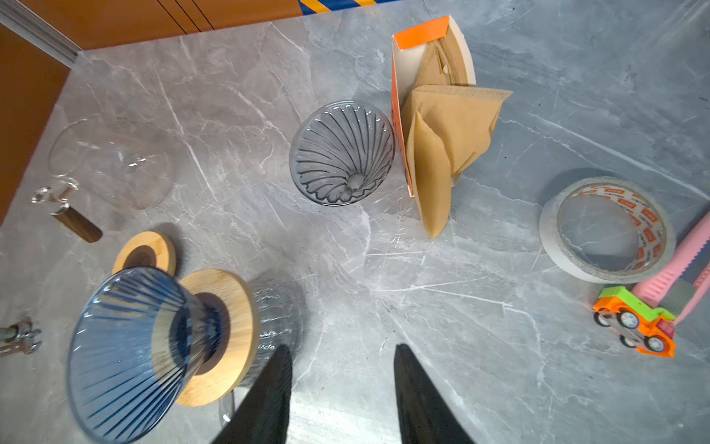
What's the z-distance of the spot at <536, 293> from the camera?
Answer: ~24.9 cm.
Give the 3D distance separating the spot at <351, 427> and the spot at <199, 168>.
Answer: ~39.6 cm.
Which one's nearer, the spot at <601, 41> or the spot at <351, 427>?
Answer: The spot at <351, 427>.
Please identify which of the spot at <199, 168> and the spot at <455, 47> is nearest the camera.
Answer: The spot at <455, 47>.
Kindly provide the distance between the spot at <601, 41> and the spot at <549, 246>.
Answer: ~25.2 cm.
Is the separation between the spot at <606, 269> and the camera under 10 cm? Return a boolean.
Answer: False
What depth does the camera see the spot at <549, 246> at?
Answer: ~24.7 cm.
